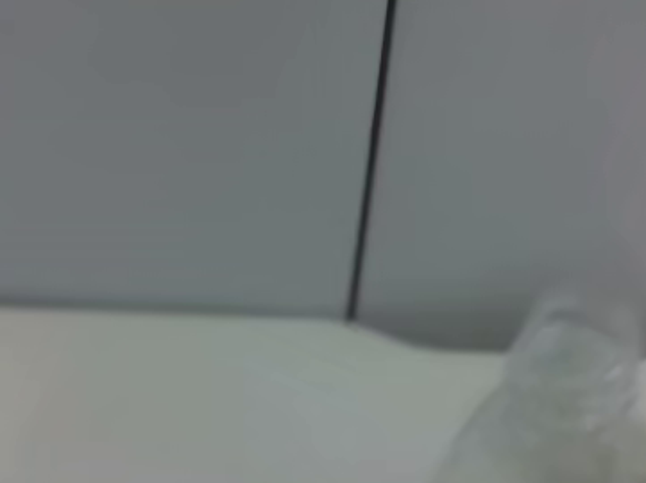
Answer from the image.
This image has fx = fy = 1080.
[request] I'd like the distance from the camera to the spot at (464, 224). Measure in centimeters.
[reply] 53.0 centimeters
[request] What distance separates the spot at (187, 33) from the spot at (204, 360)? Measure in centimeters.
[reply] 15.1 centimeters
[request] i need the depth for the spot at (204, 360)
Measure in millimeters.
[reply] 514 millimeters
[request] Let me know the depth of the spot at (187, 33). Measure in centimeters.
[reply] 47.2 centimeters
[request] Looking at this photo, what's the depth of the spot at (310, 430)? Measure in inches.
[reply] 18.6 inches
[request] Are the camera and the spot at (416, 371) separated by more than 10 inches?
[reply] yep
